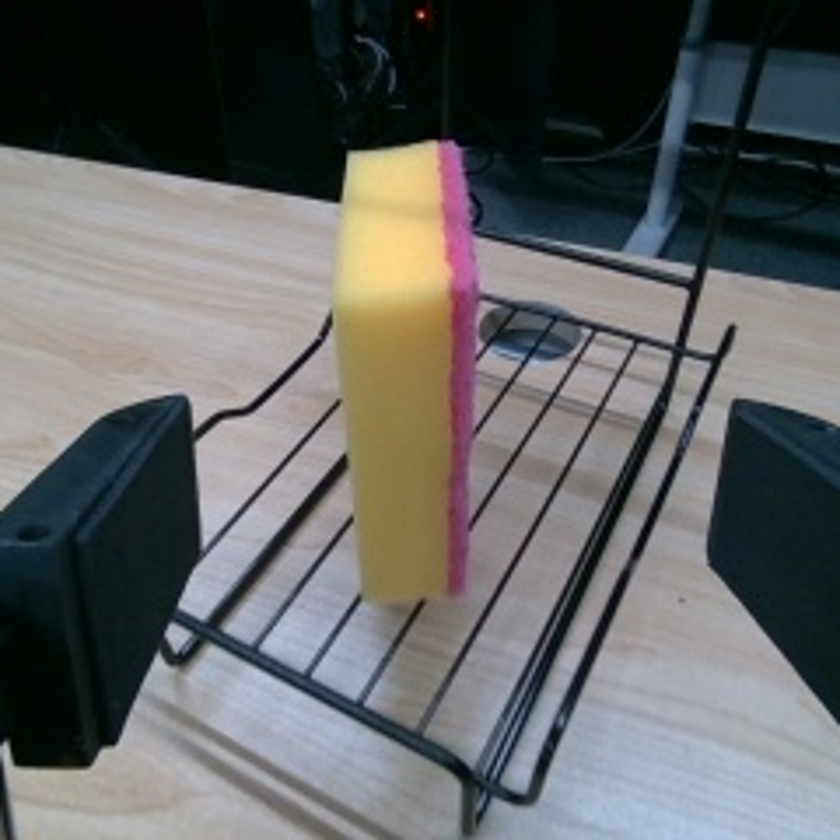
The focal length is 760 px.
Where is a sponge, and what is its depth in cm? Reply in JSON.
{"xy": [407, 271], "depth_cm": 15.6}
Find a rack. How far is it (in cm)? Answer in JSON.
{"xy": [453, 673], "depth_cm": 24.3}
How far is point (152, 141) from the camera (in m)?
1.648
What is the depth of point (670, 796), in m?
0.213
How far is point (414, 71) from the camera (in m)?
1.662
